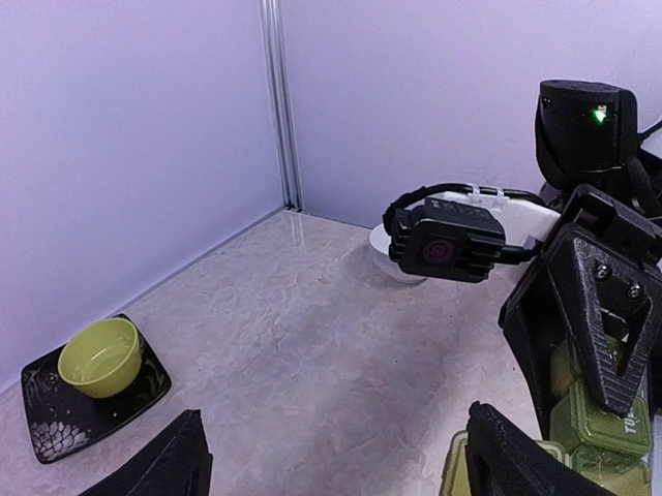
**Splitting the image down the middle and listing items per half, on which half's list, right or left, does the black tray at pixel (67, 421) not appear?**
right

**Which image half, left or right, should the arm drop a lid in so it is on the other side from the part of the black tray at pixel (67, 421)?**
right

